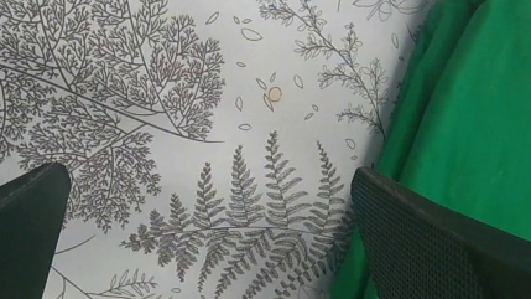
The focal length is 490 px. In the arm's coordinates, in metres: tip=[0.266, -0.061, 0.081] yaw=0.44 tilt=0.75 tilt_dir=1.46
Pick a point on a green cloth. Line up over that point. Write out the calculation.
Green cloth: at (501, 134)
Going straight down, the gripper lands at: (138, 123)
Error right in the picture ≈ 0.205 m
Error up in the picture ≈ -0.022 m
Picture right, in the arm's axes = (cos(yaw), sin(yaw)) = (cos(0.44), sin(0.44)) = (0.905, 0.426)
Picture up, in the arm's axes = (-sin(yaw), cos(yaw)) = (-0.426, 0.905)
Move = error right * picture right + error up * picture up = 0.205 * (0.905, 0.426) + (-0.022) * (-0.426, 0.905) = (0.195, 0.067) m
New position = tip + move = (0.266, -0.061) + (0.195, 0.067) = (0.461, 0.006) m
Distance to move = sqrt(0.195^2 + 0.067^2) = 0.206 m
Lined up already (within 0.02 m)? 0.206 >= 0.02, so no
